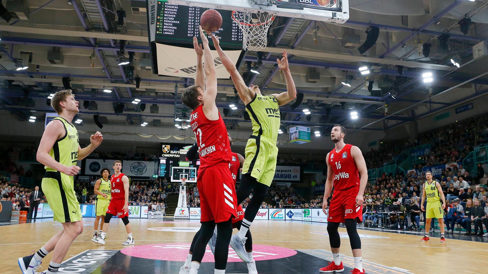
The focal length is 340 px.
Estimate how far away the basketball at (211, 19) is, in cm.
442.6
